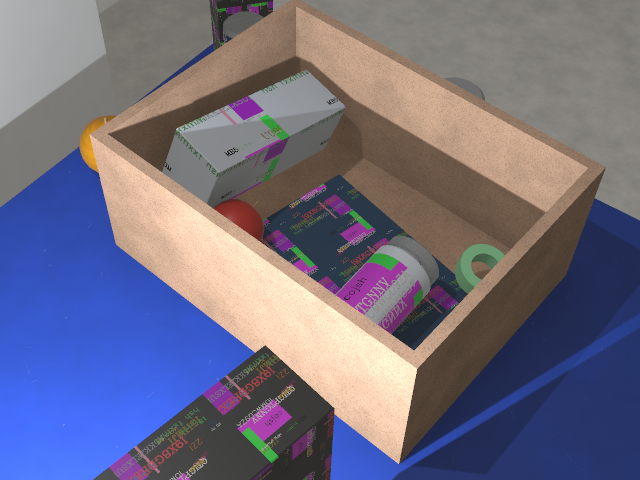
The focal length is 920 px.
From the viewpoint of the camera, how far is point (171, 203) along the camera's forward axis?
2.828ft

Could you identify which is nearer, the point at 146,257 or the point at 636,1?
the point at 146,257

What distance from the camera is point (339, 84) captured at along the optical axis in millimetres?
1062

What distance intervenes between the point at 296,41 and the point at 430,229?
268mm

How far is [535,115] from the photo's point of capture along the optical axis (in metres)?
2.10

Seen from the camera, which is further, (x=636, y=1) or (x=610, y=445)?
(x=636, y=1)

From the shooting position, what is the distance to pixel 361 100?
105.2cm

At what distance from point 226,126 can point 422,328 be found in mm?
290

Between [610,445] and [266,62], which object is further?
[266,62]

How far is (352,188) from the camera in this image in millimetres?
1050

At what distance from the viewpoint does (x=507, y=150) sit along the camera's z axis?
94.0 centimetres

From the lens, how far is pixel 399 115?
1.02 meters

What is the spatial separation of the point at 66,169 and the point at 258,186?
0.23 metres

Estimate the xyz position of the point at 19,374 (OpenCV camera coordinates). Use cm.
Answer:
(-30.0, 13.4, 91.8)

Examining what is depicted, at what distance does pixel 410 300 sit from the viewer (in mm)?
888

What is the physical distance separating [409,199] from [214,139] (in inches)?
10.18

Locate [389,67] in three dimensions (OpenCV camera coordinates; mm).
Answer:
(75, -185, 986)
